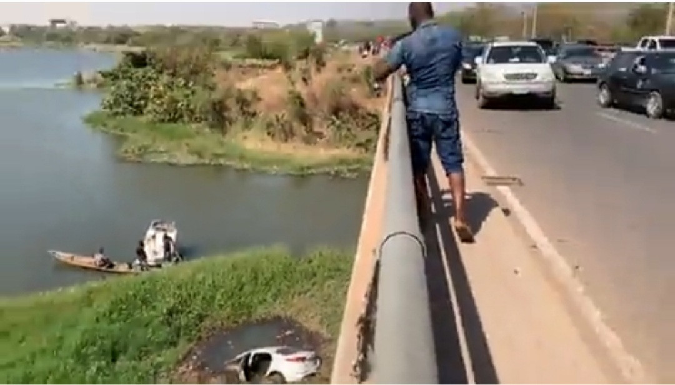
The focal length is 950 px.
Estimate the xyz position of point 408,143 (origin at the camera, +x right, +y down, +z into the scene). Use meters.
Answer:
(0.51, -0.35, 6.84)

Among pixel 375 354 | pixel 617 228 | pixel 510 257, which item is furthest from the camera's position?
pixel 617 228

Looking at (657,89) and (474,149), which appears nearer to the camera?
(474,149)

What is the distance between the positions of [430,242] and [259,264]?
43.2 feet

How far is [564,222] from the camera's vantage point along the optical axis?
860cm

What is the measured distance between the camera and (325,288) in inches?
715

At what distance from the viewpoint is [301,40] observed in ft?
245

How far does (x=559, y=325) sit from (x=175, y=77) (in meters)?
55.7

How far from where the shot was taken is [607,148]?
15.1 metres

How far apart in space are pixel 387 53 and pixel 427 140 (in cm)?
76

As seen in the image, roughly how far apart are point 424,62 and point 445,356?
8.35 feet

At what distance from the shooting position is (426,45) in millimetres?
6422

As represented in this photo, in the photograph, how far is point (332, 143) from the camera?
1646 inches

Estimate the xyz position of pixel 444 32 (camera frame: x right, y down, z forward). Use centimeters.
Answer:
(72, -107, 638)

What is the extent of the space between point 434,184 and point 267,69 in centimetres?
5419

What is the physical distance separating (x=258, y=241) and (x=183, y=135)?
20697 mm

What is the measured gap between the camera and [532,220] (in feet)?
27.4

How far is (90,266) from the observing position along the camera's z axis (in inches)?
935

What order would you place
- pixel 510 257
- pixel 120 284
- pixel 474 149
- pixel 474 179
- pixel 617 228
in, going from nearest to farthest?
pixel 510 257 → pixel 617 228 → pixel 474 179 → pixel 474 149 → pixel 120 284

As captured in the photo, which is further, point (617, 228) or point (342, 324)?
point (617, 228)

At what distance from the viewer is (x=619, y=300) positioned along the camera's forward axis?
230 inches

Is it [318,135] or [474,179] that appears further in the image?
[318,135]

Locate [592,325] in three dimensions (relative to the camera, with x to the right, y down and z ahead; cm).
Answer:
(139, 73, 518)
